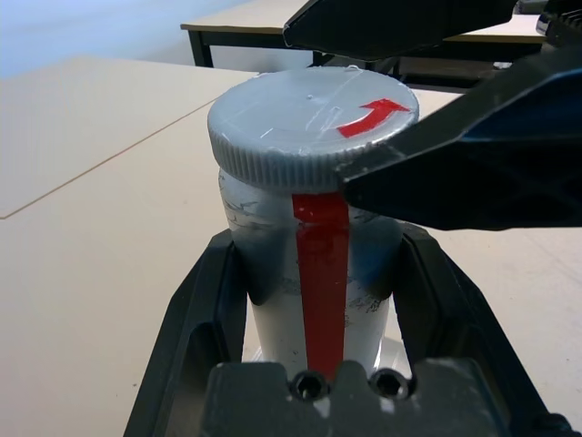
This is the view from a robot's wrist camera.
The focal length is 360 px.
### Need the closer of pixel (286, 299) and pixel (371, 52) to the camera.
pixel (286, 299)

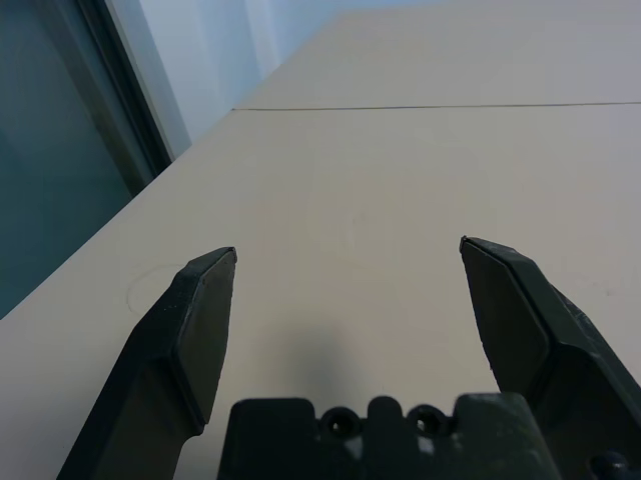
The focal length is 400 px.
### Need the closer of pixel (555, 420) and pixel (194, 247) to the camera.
pixel (555, 420)

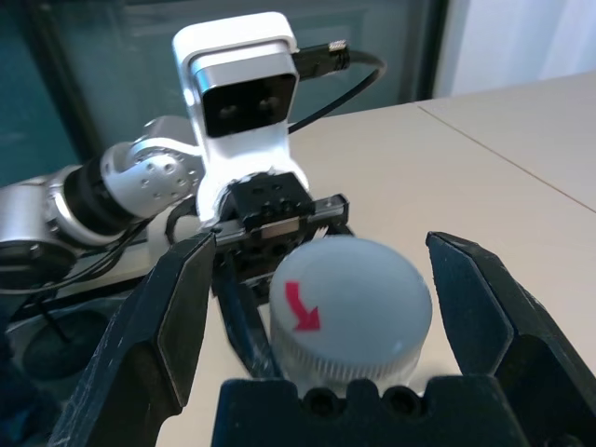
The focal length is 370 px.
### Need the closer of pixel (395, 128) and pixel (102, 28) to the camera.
pixel (395, 128)

